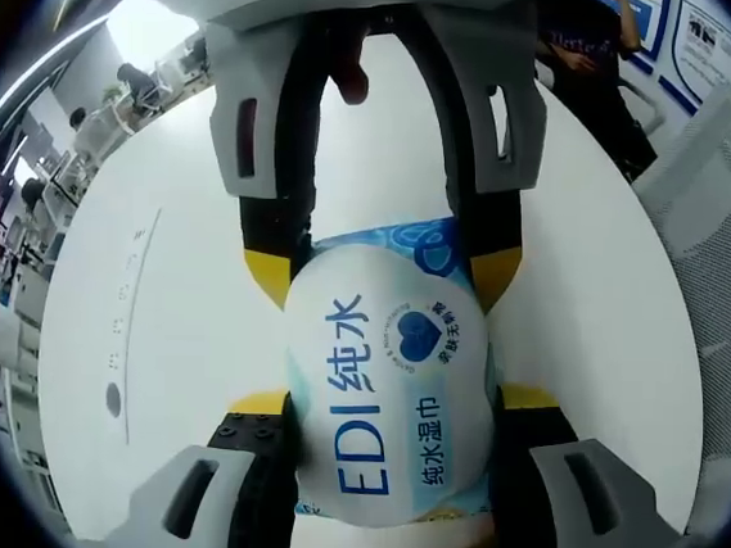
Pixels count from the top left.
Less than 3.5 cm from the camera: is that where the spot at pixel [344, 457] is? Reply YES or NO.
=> NO
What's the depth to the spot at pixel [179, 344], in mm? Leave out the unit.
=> 187
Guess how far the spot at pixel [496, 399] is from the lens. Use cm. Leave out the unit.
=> 9
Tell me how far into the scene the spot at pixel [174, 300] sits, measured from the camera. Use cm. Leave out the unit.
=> 21
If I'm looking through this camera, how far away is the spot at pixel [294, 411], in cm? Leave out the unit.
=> 9
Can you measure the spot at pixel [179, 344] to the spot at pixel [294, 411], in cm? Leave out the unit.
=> 17
